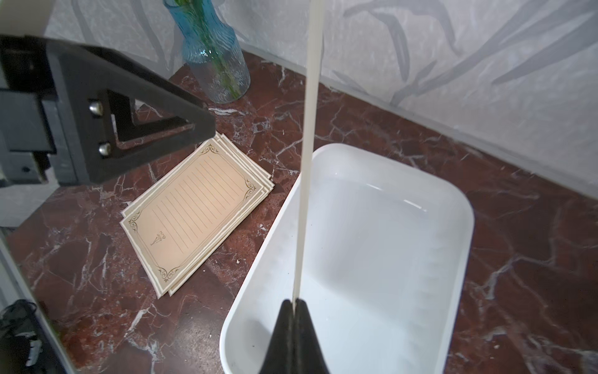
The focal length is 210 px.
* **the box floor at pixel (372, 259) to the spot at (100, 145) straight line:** 35.8 centimetres.
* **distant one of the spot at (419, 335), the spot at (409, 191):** The spot at (409, 191).
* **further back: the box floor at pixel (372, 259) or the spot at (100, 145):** The box floor at pixel (372, 259).
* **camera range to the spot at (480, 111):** 38.3 centimetres.
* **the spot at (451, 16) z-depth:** 31.3 centimetres.
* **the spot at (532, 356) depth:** 28.3 centimetres.
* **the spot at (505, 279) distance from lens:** 31.8 centimetres.
